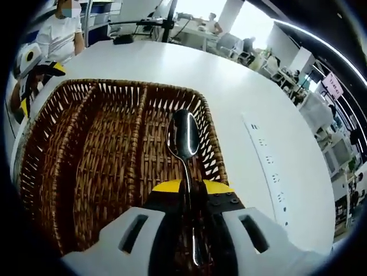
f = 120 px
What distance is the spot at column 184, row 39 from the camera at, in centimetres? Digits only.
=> 198.7
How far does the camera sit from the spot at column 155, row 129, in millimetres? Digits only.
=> 170
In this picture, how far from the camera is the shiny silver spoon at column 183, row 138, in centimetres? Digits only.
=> 15.0
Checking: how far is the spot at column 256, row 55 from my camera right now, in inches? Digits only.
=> 113.7
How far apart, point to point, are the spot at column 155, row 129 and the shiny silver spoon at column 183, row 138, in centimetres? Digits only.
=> 4.7
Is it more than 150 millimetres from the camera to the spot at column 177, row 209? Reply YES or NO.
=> NO.
